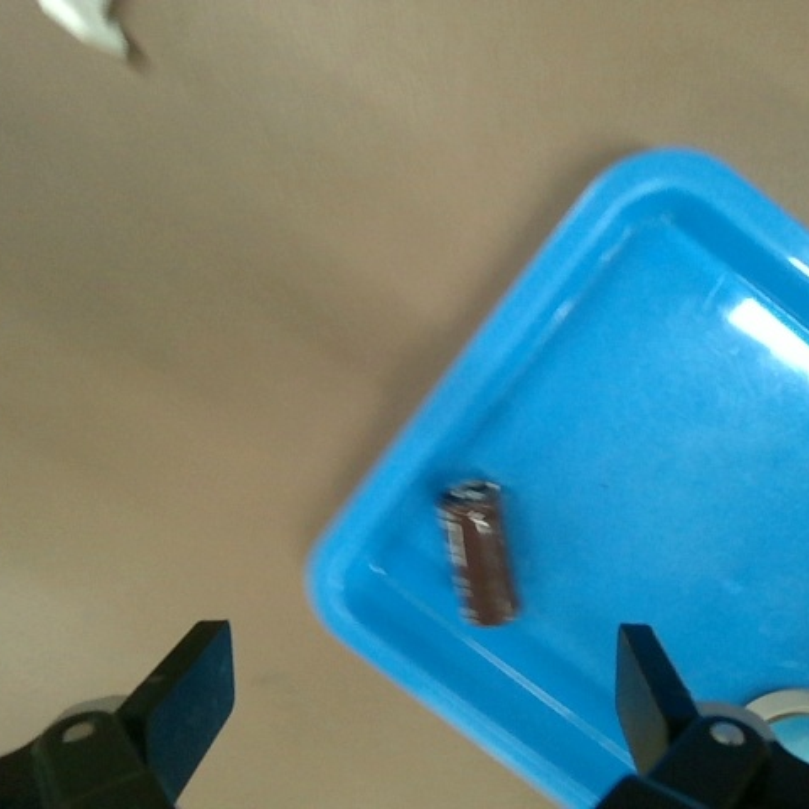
Q1. my fingertips and the brown electrolytic capacitor: how far apart in centimeters?
A1. I'd put it at 11.8 cm.

